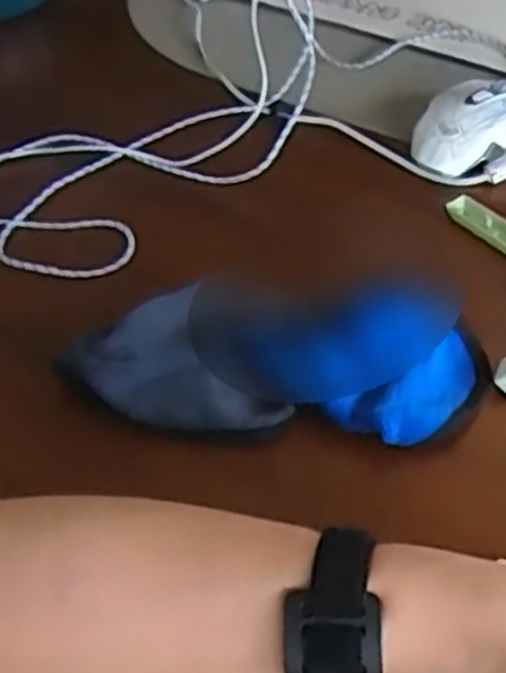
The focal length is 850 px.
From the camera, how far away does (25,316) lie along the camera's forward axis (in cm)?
53.1

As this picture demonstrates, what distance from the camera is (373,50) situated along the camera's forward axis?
2.344 feet

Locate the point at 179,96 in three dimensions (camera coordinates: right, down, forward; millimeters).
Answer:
(-64, -209, 725)

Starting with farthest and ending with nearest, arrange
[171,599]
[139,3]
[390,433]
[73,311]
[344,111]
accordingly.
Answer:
[139,3] → [344,111] → [73,311] → [390,433] → [171,599]

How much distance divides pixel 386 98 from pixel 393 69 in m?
0.037

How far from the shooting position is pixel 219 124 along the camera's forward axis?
24.93 inches

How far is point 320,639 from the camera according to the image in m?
0.313

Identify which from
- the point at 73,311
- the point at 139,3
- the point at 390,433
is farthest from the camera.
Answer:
the point at 139,3

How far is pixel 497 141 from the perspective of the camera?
59.3 cm

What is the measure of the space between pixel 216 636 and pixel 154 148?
1.318 ft

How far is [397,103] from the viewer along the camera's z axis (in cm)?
67.4

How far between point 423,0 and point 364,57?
127 millimetres

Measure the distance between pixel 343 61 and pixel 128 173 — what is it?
0.224 meters

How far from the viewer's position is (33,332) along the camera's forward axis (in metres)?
0.524

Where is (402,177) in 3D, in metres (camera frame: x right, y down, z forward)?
(0.109, -0.116, 0.606)

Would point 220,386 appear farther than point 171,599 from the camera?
Yes

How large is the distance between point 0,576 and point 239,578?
90mm

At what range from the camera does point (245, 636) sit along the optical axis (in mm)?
324

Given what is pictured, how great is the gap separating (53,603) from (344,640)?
108mm

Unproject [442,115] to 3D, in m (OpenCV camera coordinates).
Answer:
(0.135, -0.158, 0.591)

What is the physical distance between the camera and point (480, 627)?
1.004 ft

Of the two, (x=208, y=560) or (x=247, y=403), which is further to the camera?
(x=247, y=403)

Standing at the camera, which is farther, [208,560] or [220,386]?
[220,386]
